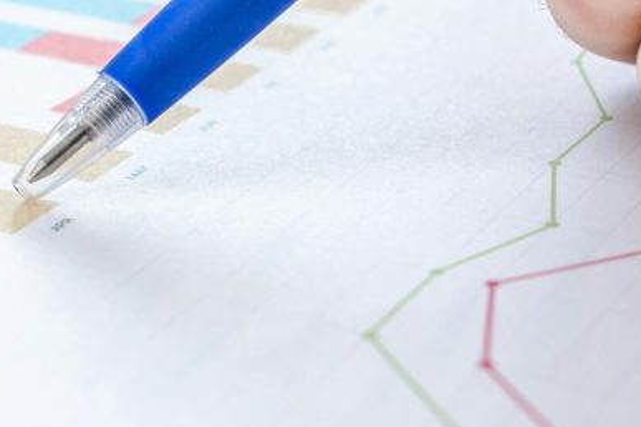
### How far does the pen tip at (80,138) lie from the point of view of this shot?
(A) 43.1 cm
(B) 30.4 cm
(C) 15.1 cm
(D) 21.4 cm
B

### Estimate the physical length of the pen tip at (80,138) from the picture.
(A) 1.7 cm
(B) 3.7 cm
A

